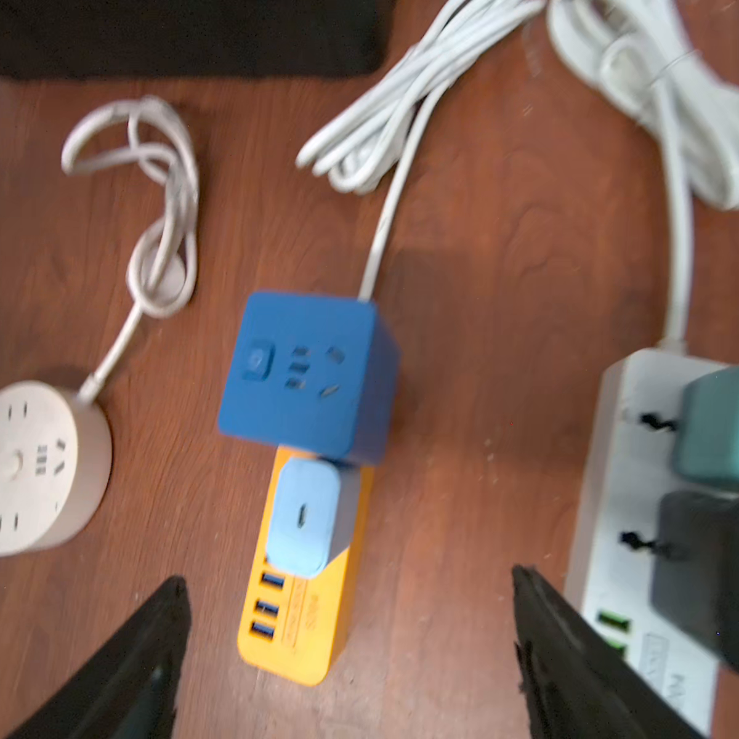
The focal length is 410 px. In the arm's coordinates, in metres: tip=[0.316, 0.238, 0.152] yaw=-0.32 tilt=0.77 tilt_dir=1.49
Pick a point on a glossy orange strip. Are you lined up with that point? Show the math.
Glossy orange strip: pixel (295, 646)
Where the gripper would land if lowered straight down: (417, 536)
Error right in the image ≈ -0.054 m
Error up in the image ≈ -0.042 m
Image right, in the arm's axes = (cos(yaw), sin(yaw)) = (cos(-0.32), sin(-0.32)) = (0.949, -0.315)
Image up, in the arm's axes = (-sin(yaw), cos(yaw)) = (0.315, 0.949)
Move = error right × image right + error up × image up = -0.054 × (0.949, -0.315) + (-0.042) × (0.315, 0.949) = (-0.064, -0.023) m
Target = tip + move = (0.316, 0.238) + (-0.064, -0.023) = (0.252, 0.215) m
Length of the move = √((-0.064)² + (-0.023)²) = 0.068 m
Lined up (within 0.02 m)? 0.068 ≥ 0.02, so no
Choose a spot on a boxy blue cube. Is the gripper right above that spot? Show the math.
Boxy blue cube: pixel (308, 377)
Where the gripper would land if lowered straight down: (417, 536)
Error right in the image ≈ -0.032 m
Error up in the image ≈ 0.063 m
Image right, in the arm's axes = (cos(yaw), sin(yaw)) = (cos(-0.32), sin(-0.32)) = (0.949, -0.315)
Image up, in the arm's axes = (-sin(yaw), cos(yaw)) = (0.315, 0.949)
Move = error right × image right + error up × image up = -0.032 × (0.949, -0.315) + 0.063 × (0.315, 0.949) = (-0.011, 0.070) m
Target = tip + move = (0.316, 0.238) + (-0.011, 0.070) = (0.305, 0.308) m
Length of the move = √((-0.011)² + 0.070²) = 0.071 m
Lined up (within 0.02 m)? 0.071 ≥ 0.02, so no
